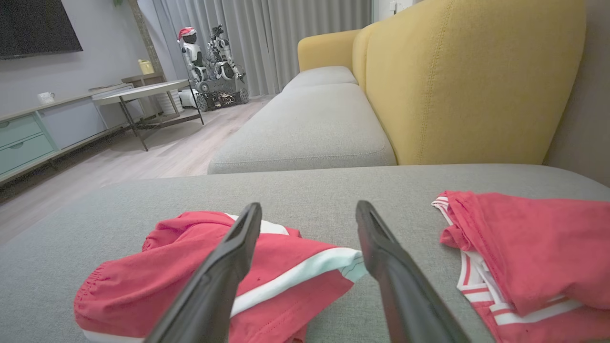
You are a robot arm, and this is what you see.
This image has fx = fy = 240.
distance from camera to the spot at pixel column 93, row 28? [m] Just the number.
2.359
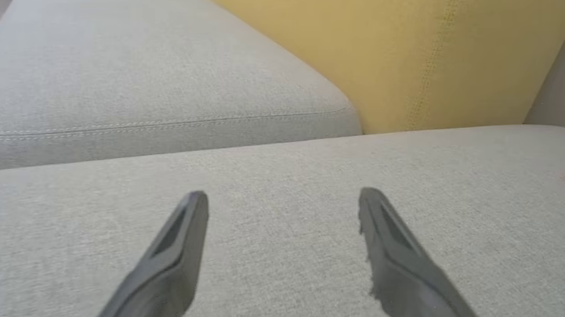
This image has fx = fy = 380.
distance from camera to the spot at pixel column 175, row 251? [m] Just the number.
0.082
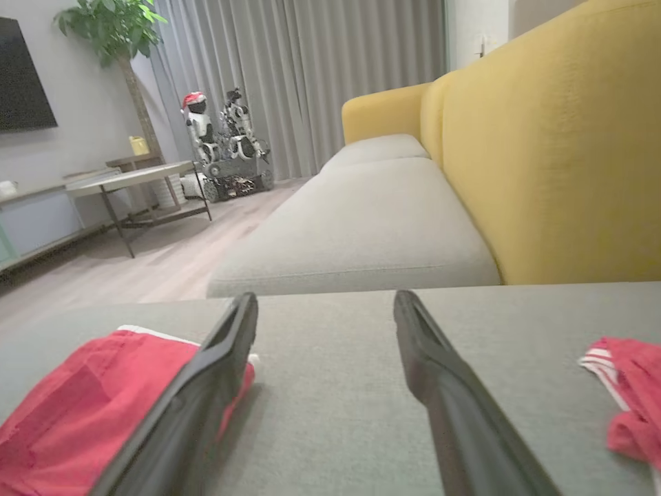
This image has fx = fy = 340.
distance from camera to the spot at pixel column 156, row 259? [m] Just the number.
1.942
